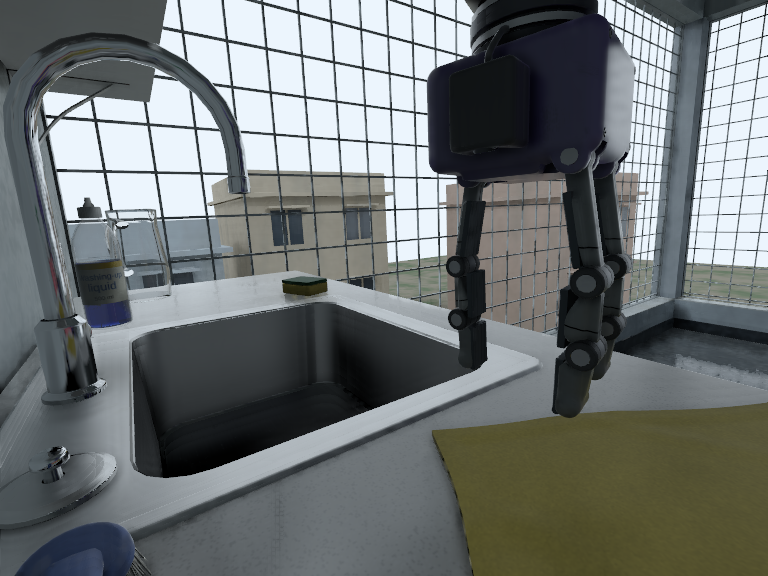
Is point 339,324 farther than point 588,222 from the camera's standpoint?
Yes

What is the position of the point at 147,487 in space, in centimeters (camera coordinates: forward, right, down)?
(24.9, -15.6, 13.1)

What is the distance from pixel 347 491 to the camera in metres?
0.24

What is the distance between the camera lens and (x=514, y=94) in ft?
0.53

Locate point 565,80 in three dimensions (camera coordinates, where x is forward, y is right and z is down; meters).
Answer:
(0.163, 0.078, -0.090)

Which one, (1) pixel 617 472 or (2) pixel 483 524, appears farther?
(1) pixel 617 472

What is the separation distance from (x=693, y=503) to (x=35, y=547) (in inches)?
14.35

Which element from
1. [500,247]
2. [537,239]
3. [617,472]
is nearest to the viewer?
[617,472]

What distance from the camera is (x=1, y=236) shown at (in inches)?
20.89

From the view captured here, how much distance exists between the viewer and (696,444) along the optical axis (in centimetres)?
26.3

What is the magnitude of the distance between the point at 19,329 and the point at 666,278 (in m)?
4.09

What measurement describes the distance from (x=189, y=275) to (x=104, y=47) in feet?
30.91

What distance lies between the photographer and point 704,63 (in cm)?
298.9

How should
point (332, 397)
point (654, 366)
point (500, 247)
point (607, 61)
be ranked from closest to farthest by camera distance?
point (607, 61)
point (654, 366)
point (332, 397)
point (500, 247)

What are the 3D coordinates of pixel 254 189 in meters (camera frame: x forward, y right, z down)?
(11.259, -3.865, -2.940)

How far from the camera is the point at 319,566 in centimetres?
18.9

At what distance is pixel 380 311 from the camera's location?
0.68m

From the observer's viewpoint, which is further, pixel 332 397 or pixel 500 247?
pixel 500 247

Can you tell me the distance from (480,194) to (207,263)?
972.8cm

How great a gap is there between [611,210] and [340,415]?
56.2 centimetres

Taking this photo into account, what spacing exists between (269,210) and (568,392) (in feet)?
40.02

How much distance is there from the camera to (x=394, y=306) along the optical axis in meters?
0.72

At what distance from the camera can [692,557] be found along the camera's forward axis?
0.592 ft
